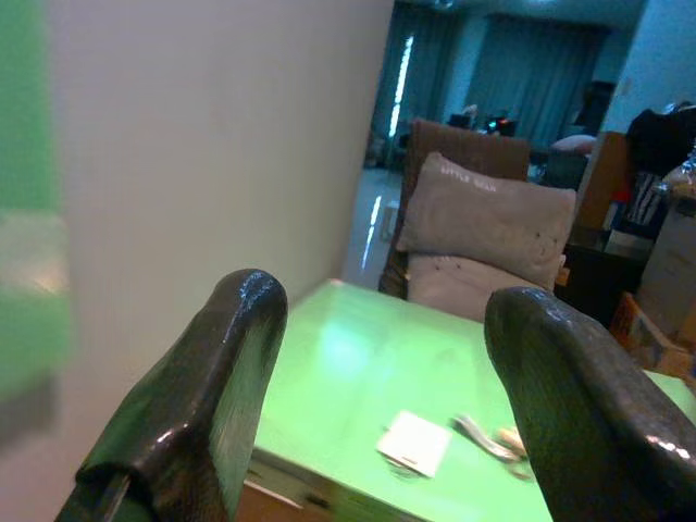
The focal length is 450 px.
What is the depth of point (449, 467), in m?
0.416
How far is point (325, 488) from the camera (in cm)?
38.8
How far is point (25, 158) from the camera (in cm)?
21.6
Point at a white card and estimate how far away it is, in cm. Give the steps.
Position in the image: (414, 443)
Edges: (388, 430), (443, 455)
Size in pixels = √((443 − 388)² + (455 − 430)²) = 60 px
Real size ≈ 5.7 cm
Distance = focal length × real size / size in pixels = 450 × 5.7 / 60 = 42.8 cm
